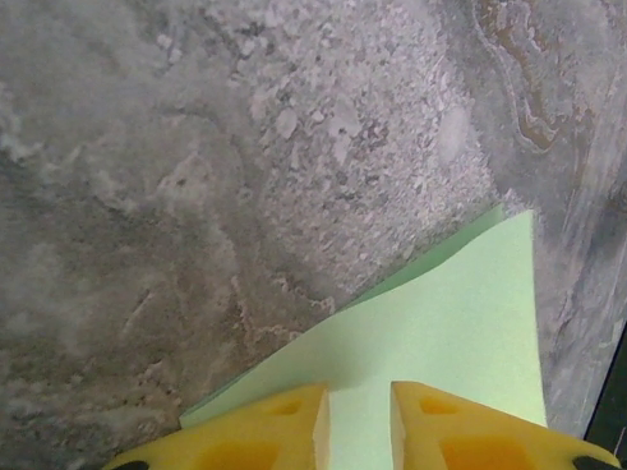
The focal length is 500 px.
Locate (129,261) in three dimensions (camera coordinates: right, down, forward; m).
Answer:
(-0.022, 0.003, 0.061)

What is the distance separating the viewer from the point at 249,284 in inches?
3.01

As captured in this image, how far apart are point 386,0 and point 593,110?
0.409 feet

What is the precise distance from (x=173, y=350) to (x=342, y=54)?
50 millimetres

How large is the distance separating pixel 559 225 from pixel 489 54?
9.4 cm

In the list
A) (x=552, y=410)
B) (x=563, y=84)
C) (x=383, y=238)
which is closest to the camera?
(x=383, y=238)

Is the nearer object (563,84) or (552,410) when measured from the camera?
(563,84)

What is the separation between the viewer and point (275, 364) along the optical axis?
0.281 ft

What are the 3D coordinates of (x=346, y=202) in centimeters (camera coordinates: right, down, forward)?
(0.6, -0.6, 8.7)

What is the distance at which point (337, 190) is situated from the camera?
0.084m

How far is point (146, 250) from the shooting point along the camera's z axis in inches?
2.46

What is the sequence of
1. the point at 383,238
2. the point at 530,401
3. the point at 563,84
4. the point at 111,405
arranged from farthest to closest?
the point at 530,401
the point at 563,84
the point at 383,238
the point at 111,405

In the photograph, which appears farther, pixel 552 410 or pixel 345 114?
pixel 552 410

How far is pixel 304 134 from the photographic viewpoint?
75 mm

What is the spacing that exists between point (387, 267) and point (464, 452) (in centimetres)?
4.0

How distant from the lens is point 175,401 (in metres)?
0.073

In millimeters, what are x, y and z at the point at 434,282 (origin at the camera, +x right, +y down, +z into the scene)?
(29, 11, 117)

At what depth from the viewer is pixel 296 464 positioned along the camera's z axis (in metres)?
0.064

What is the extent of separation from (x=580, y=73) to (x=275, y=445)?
14.3 centimetres

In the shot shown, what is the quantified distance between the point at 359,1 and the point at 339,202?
32 millimetres

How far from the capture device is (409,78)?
0.089m

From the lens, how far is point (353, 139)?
0.274 feet

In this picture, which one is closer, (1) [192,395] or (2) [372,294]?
(1) [192,395]
